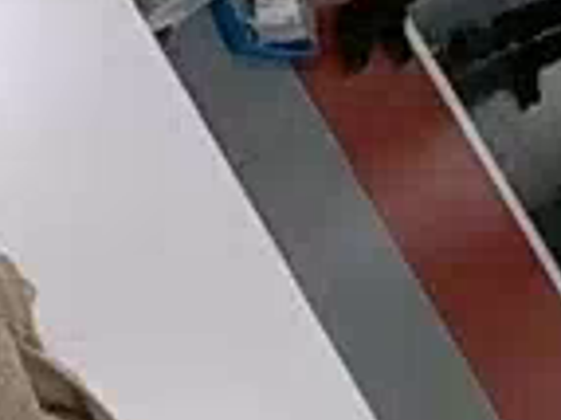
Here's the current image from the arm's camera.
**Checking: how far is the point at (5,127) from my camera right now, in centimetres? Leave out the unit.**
48.1

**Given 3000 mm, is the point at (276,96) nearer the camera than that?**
yep

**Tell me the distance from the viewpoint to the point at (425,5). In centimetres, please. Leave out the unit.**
333.4

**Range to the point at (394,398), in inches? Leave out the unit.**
84.6

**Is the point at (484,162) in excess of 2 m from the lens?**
yep

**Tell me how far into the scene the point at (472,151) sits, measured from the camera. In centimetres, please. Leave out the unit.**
312.6

